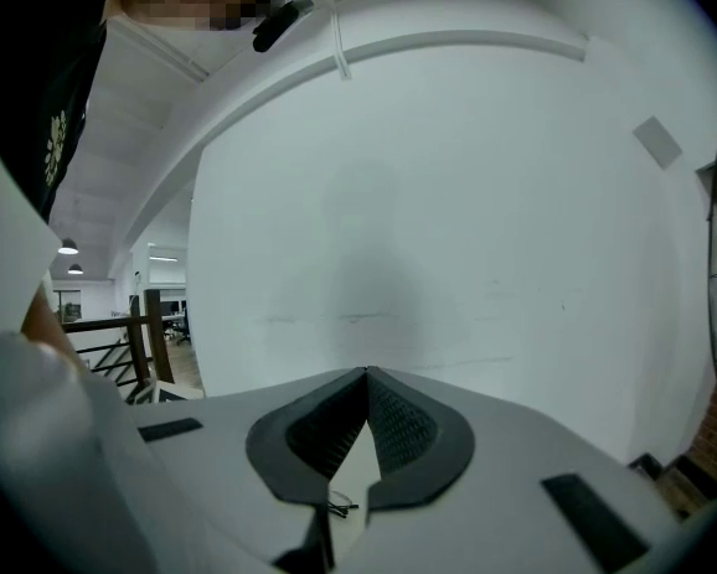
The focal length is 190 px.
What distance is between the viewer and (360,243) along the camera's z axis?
534 mm

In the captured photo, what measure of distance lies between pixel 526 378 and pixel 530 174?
1.914ft

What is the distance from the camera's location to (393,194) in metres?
0.50

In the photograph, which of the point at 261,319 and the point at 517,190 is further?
the point at 261,319

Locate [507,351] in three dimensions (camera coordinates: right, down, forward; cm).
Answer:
(39.4, 17.9, 40.7)

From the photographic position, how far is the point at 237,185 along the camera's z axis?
0.72 m

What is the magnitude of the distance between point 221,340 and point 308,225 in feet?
2.25

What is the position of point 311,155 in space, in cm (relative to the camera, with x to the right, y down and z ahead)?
(-17.5, -47.7, 58.6)

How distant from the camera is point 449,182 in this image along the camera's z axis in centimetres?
44.5

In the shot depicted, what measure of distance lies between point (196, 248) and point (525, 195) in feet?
4.69

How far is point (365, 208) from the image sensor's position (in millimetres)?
527

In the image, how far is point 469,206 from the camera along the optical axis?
432 mm

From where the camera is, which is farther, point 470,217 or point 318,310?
point 318,310

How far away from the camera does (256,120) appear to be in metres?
0.70

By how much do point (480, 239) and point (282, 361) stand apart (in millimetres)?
747

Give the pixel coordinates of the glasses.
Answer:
[338, 503]

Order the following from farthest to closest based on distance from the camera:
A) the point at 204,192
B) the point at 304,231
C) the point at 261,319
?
1. the point at 204,192
2. the point at 261,319
3. the point at 304,231

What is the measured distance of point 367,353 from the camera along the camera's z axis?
534 millimetres
